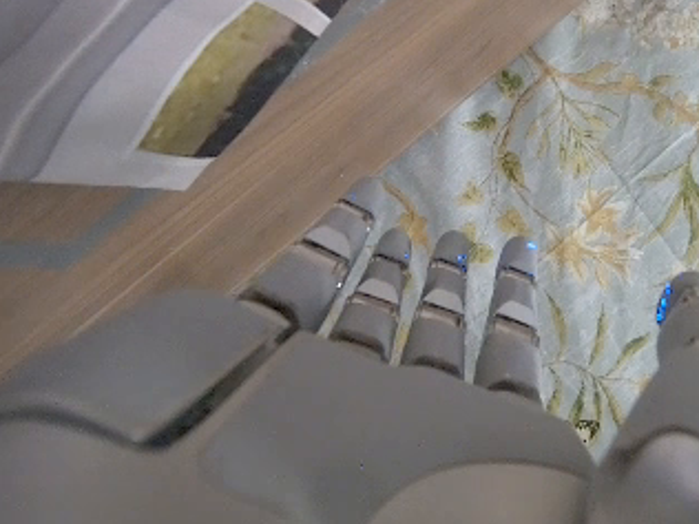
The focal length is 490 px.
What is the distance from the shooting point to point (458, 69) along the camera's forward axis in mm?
423

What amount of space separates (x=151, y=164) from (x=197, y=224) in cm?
12.6

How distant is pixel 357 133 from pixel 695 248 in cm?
36.6

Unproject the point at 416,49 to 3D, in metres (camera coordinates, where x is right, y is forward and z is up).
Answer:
(0.049, 0.345, 0.139)

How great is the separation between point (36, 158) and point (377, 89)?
8.40 inches

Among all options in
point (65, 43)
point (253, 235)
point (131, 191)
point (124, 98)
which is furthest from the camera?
point (253, 235)

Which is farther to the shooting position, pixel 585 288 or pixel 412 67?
pixel 585 288

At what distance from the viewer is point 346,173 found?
1.540ft

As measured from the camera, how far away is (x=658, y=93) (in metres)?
0.451

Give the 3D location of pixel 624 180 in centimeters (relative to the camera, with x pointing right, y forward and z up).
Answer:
(29.2, 46.8, 8.1)

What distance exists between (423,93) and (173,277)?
242 millimetres

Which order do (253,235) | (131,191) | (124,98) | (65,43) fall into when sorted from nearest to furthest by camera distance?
1. (65,43)
2. (124,98)
3. (131,191)
4. (253,235)

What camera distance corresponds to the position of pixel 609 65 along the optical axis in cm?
46.8

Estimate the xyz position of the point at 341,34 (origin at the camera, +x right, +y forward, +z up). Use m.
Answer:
(-0.001, 0.279, 0.116)

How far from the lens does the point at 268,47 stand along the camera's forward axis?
0.232 meters

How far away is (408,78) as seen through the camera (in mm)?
377

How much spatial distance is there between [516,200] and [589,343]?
167 millimetres

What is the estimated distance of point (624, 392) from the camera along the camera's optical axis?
0.481 m

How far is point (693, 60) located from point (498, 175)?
0.762ft

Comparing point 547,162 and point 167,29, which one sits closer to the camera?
point 167,29

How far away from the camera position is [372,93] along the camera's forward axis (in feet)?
1.197

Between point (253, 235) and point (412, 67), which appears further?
point (253, 235)

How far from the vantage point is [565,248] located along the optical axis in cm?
49.2
